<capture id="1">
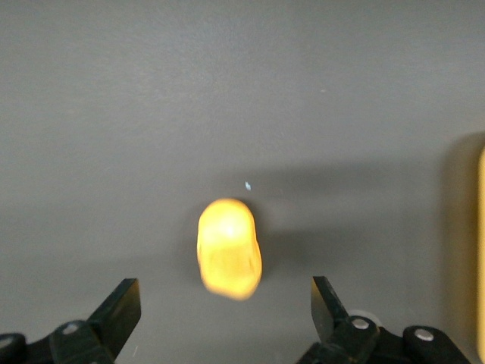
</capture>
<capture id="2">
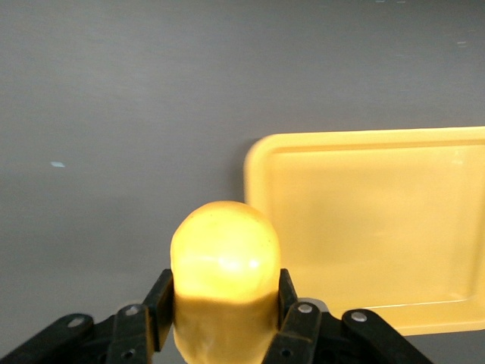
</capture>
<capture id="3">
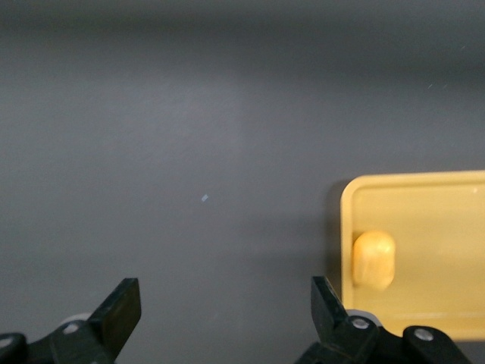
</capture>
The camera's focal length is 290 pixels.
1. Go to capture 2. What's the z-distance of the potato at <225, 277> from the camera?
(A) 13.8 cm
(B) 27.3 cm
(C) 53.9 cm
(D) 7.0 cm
A
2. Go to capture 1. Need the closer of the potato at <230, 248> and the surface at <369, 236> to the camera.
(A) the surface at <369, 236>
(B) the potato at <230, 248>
B
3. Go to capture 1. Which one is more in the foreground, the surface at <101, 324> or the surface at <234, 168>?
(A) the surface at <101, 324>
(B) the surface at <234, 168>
A
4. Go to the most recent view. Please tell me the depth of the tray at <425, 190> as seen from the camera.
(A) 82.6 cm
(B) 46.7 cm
B
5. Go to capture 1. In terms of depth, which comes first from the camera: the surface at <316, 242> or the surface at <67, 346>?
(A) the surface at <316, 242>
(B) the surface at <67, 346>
B
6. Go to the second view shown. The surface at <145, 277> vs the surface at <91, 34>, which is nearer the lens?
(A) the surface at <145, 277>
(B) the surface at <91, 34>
B
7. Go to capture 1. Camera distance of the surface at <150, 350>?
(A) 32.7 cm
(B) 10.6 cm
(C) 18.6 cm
A
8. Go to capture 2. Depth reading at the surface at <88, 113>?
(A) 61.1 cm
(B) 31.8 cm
B
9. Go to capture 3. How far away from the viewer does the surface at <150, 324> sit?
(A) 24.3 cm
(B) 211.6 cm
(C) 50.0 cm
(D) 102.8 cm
C
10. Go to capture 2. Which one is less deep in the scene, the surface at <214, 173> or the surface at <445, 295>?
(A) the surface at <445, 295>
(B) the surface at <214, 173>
B
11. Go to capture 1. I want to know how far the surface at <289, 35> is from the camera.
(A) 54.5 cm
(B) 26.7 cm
B
